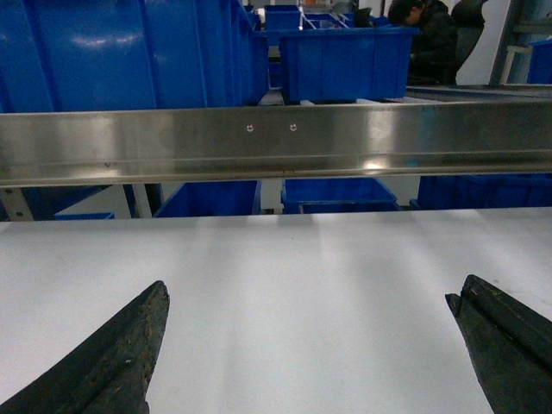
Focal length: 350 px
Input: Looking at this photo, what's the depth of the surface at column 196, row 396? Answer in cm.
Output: About 30.2 cm
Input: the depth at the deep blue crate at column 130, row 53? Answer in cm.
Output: About 42.5 cm
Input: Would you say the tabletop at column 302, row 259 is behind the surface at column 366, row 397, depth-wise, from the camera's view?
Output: Yes
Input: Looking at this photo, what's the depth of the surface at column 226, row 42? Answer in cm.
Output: About 44.1 cm
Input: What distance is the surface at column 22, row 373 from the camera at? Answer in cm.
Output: About 32.6 cm
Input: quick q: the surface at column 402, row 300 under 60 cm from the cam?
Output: Yes
